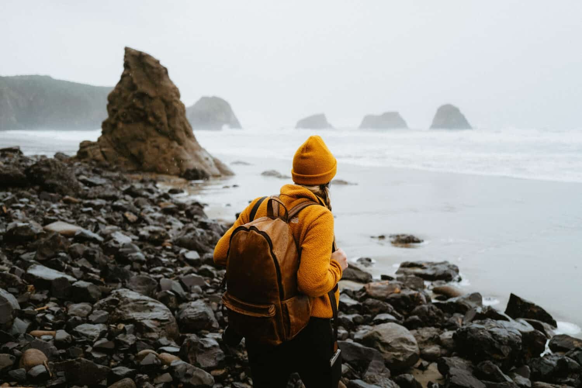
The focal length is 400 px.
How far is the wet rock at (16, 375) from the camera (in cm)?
285.7
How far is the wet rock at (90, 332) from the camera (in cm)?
356.8
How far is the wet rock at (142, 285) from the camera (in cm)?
471.1
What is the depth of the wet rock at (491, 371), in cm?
364.5
